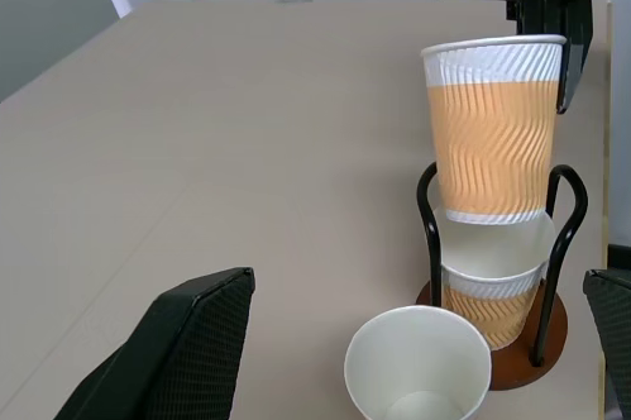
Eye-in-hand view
Prompt: In this image, is the tan ribbed cup located at (490, 86) narrower than 10 cm?
Response: yes

Prompt: distance from camera to the holder located at (434, 296), in cm?
Response: The holder located at (434, 296) sits about 28.8 cm away.

Prompt: The tan ribbed cup located at (490, 86): how long, in cm?
Response: Around 9.0 cm long.

Prompt: distance from camera to the tan ribbed cup located at (490, 86), in cm?
Response: Somewhere near 22.2 cm.

